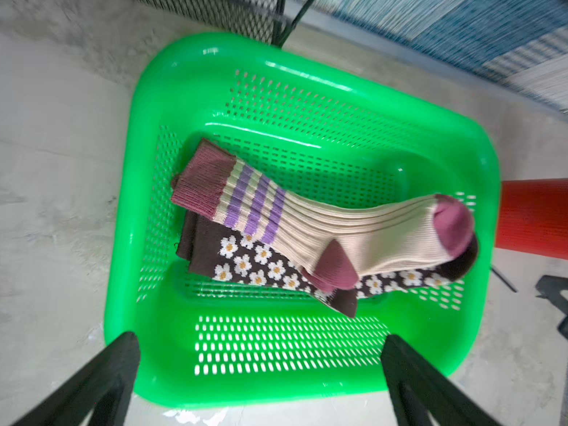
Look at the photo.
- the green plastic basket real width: 257 mm.
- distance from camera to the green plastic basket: 295 mm.
